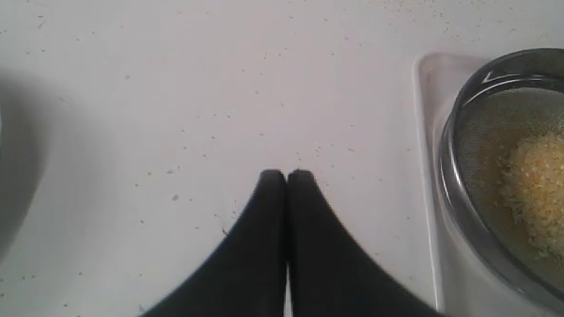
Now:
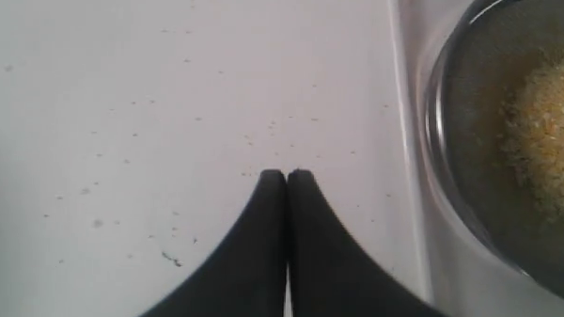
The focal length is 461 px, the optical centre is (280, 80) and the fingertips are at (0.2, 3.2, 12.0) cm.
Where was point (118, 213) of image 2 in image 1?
[193, 193]
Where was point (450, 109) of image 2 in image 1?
[459, 159]
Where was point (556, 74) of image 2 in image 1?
[541, 142]
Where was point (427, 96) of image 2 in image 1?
[441, 147]
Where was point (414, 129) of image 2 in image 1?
[430, 169]
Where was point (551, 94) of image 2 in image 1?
[537, 154]
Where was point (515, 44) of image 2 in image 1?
[508, 119]
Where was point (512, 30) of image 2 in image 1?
[505, 108]
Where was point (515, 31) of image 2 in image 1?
[507, 109]
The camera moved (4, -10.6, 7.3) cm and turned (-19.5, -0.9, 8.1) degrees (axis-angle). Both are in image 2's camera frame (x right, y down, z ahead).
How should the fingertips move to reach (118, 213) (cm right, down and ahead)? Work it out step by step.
Match in image 1: (193, 193)
Lens distortion: small
Corrected for the turn = (193, 193) rotated by (19.5, 0.9, -8.1) degrees = (208, 44)
Shift in y = 44 - 213 = -169 px
Pixels from centre = 44 - 80 = -36 px
Depth = (focal length × move down - pixels from centre × move ahead) / shift = (461 × (-10.6) - (-36) × 7.3) / (-169) = (-4886.6 - (-262.8)) / (-169) = -4623.8 / (-169) = 27.4 cm
Right of the camera ≈ -9.5 cm
Down from the camera ≈ 7.8 cm
From the fingertips = (right, down, depth) - fingertips = (-9.5, 7.8, 27.4) - (0.2, 3.2, 12.0) = (-9.7, 4.6, 15.4) cm
Would the fingertips close on that exact spot? no
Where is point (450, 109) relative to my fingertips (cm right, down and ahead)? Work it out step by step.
Match in image 1: (459, 159)
Lens distortion: small
Corrected for the turn = (459, 159) rotated by (19.5, 0.9, -8.1) degrees = (467, -26)
Shift in y = -26 - 109 = -135 px
Pixels from centre = -26 - 80 = -106 px
Depth = (focal length × move down - pixels from centre × move ahead) / shift = (461 × (-10.6) - (-106) × 7.3) / (-135) = (-4886.6 - (-773.8)) / (-135) = -4112.8 / (-135) = 30.5 cm
Right of the camera = (x - centre x) × depth / focal length = (450 - 280) × 30.5 / 461 = 11.2 cm
Down from the camera = (y - centre y) × depth / focal length = (109 - 80) × 30.5 / 461 = 1.9 cm
From the fingertips = (right, down, depth) - fingertips = (11.2, 1.9, 30.5) - (0.2, 3.2, 12.0) = (11.0, -1.3, 18.5) cm
Would the fingertips close on that exact spot? no
